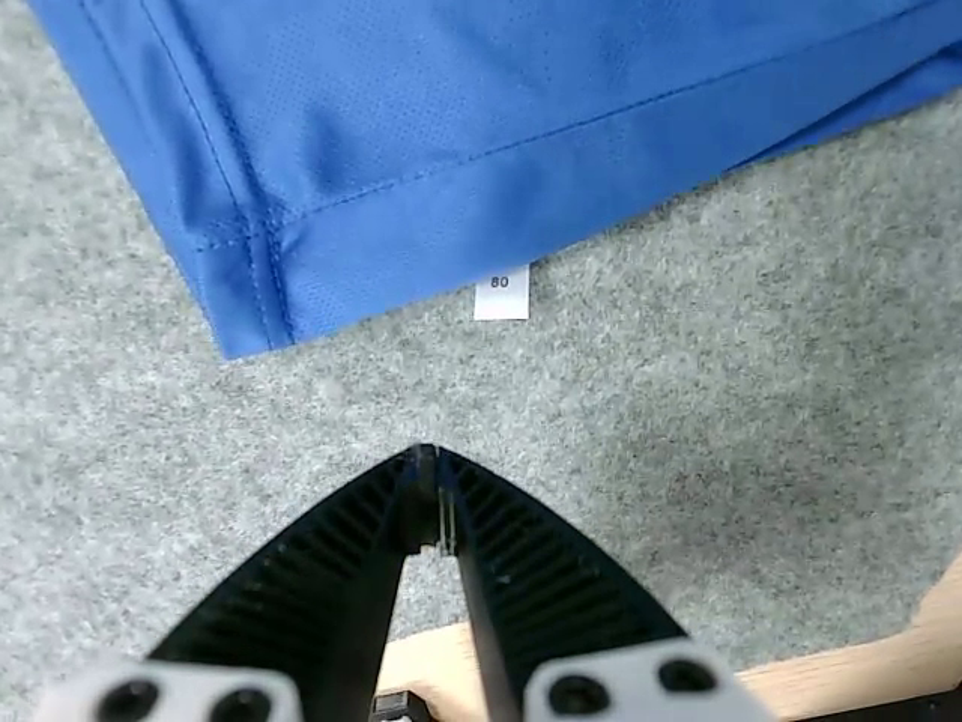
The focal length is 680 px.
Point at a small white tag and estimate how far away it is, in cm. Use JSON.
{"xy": [502, 294], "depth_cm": 17.9}
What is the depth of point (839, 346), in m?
0.184
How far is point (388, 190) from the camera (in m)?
0.164
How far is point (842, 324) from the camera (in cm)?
18.2
